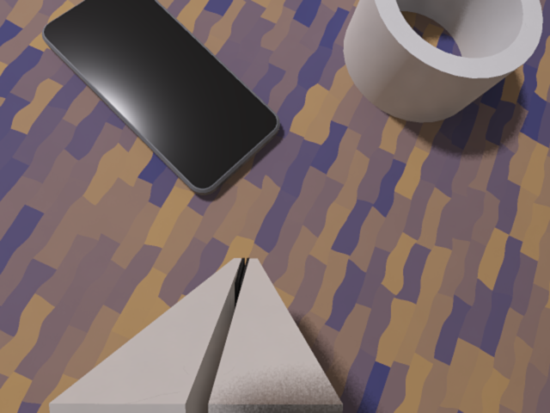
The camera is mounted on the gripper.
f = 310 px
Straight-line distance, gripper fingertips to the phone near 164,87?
12.5 cm.
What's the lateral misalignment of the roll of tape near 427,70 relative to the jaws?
Right by 9.2 cm.
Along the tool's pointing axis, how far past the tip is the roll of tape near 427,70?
5.0 cm.
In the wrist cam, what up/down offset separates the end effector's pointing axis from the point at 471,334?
Down by 5.3 cm.
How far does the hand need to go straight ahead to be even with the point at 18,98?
6.8 cm.
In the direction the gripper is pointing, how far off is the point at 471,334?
4.4 cm.
